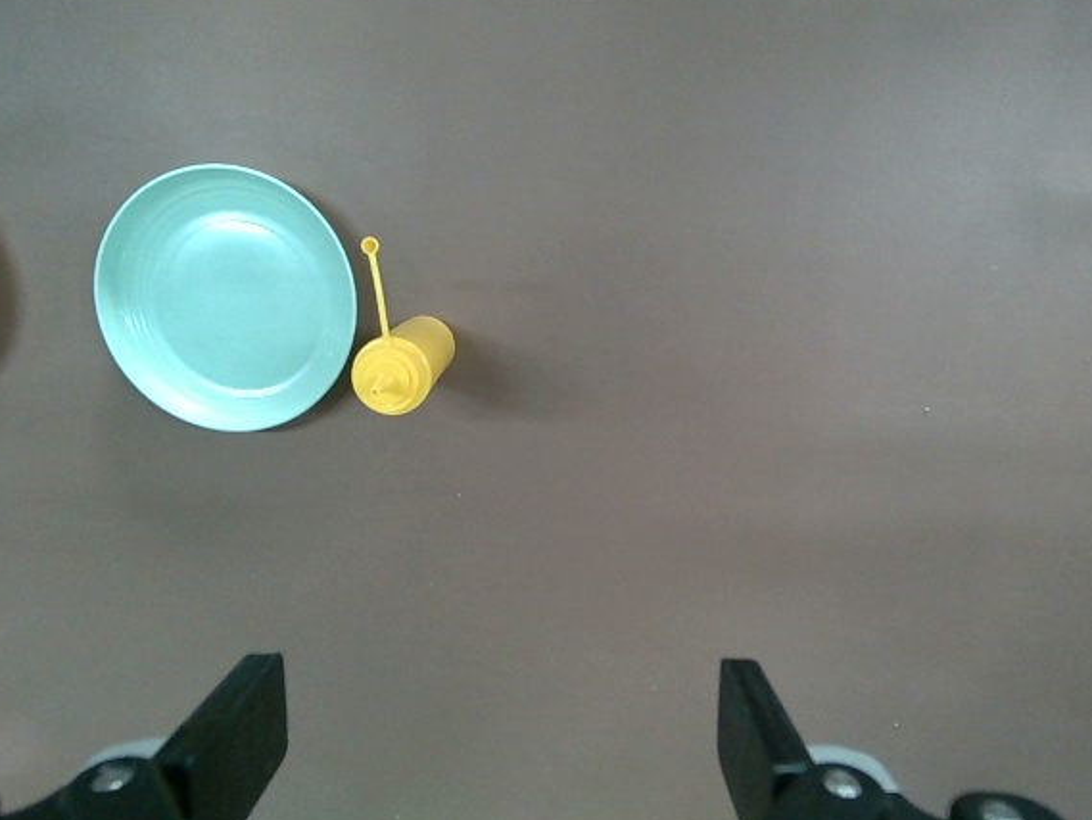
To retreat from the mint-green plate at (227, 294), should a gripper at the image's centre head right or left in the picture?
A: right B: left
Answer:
A
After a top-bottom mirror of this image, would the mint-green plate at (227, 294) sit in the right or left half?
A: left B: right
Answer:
A
